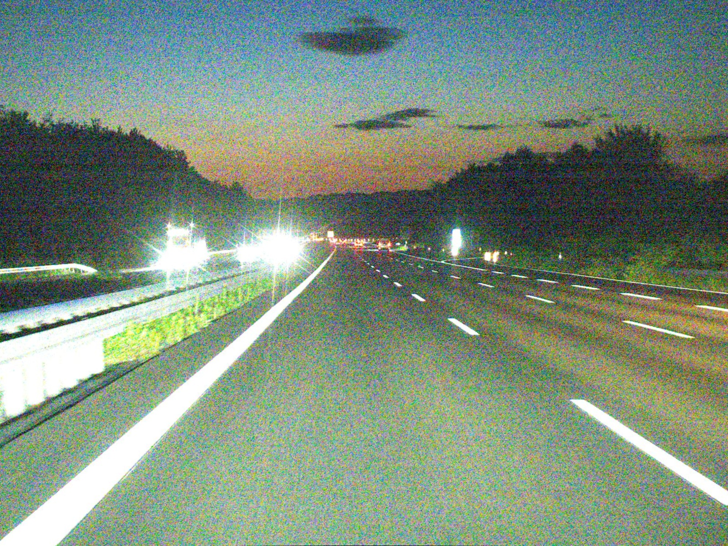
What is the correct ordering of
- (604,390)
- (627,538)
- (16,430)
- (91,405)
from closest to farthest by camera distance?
(627,538) → (16,430) → (91,405) → (604,390)

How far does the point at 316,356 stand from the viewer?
71.2 ft

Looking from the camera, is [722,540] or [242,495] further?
[242,495]

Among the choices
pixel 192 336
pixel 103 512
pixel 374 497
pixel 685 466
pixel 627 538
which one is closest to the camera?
pixel 627 538

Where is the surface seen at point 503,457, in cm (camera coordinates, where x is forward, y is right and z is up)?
(1148, 102, -135)

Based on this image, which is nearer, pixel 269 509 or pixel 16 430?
pixel 269 509

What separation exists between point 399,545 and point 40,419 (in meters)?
6.36

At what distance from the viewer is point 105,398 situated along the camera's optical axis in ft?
51.8

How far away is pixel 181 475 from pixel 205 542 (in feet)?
7.86

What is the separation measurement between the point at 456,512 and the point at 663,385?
9057 mm

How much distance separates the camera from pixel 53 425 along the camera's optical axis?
13862 mm

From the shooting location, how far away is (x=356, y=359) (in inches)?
834

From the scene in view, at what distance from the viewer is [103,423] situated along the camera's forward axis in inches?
536

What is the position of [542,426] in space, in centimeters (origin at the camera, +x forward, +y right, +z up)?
(1361, 156, -133)

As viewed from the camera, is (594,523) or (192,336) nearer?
(594,523)

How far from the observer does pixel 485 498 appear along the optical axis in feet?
31.5

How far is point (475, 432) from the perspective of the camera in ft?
42.9

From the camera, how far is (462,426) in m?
13.5

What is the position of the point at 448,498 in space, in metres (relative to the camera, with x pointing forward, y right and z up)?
(9.62, 0.52, -1.38)

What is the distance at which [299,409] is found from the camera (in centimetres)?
1476

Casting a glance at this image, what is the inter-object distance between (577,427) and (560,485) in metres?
3.36

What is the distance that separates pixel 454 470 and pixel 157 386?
6765 mm

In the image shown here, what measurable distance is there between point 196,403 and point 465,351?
8611mm
